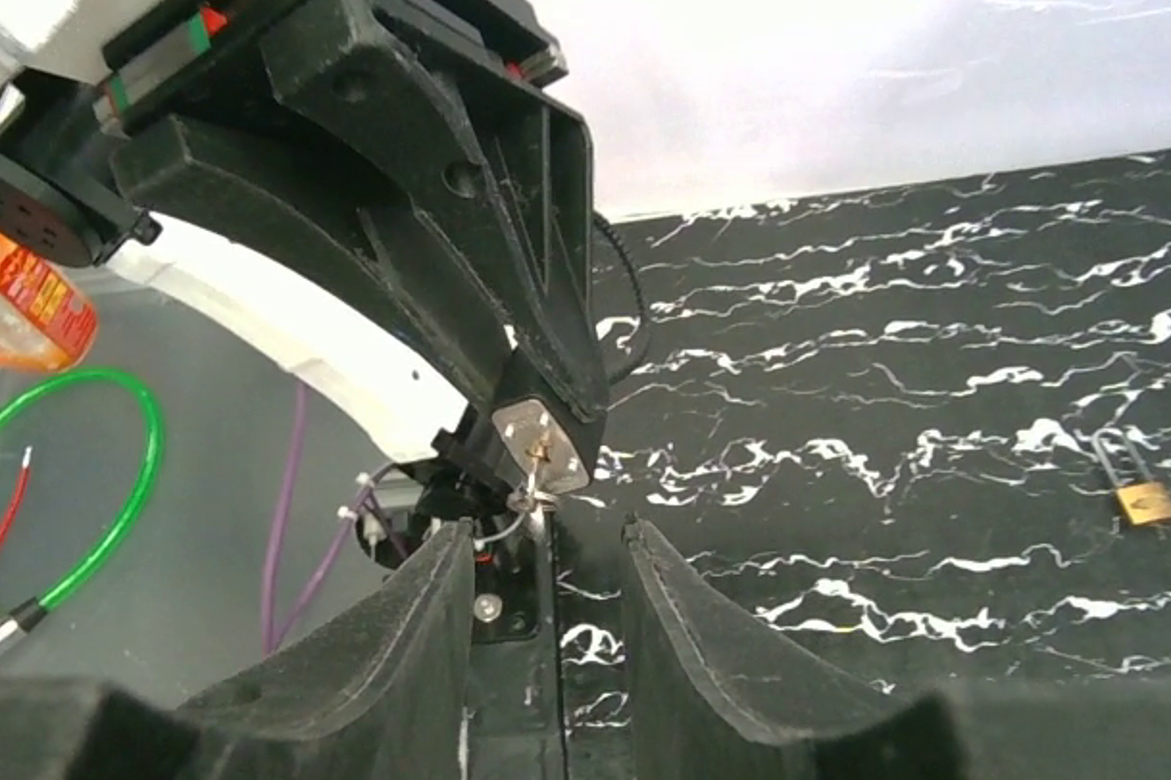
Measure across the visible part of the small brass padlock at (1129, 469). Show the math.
Actual size ≈ 7.2 cm
Edge pixels: (1109, 430), (1156, 522)
Apparent size = sqrt((1156 - 1109)^2 + (522 - 430)^2) = 103 px
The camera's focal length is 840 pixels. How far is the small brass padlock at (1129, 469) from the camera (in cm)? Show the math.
Depth = focal length * actual size / apparent size = 840 * 7.2 / 103 = 58.7 cm
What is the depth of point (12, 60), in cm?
11.0
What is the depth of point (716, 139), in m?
0.725
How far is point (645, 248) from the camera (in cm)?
72.7
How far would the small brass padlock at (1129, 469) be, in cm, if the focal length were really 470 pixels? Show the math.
Depth = focal length * actual size / apparent size = 470 * 7.2 / 103 = 32.9 cm
